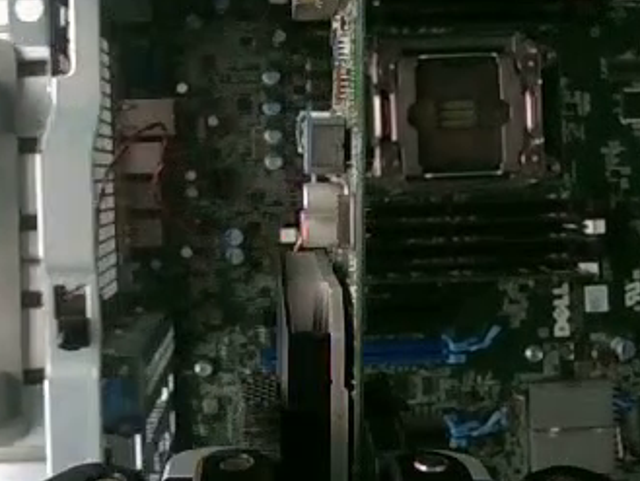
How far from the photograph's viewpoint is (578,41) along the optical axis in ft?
1.26

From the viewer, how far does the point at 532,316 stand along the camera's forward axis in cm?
39.4

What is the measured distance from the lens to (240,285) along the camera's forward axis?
1.253ft

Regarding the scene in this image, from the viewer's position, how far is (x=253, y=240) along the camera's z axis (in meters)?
0.38

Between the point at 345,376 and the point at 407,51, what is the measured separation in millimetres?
267

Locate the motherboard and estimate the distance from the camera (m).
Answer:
(570, 314), 0.395 m

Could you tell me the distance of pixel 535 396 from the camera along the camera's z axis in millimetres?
393

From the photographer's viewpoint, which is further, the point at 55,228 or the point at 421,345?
the point at 421,345

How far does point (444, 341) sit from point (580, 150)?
118 mm

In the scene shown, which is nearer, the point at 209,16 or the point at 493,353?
the point at 209,16

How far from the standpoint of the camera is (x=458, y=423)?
1.272 ft

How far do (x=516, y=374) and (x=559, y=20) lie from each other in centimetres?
17.9

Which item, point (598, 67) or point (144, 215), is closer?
point (144, 215)

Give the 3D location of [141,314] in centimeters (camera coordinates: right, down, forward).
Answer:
(-7.9, 3.2, 33.9)

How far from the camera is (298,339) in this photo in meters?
0.14

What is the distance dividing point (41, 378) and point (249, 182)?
0.493 feet

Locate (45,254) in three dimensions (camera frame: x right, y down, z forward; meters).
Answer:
(-0.082, 0.004, 0.227)

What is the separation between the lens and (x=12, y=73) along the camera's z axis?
38.1 cm
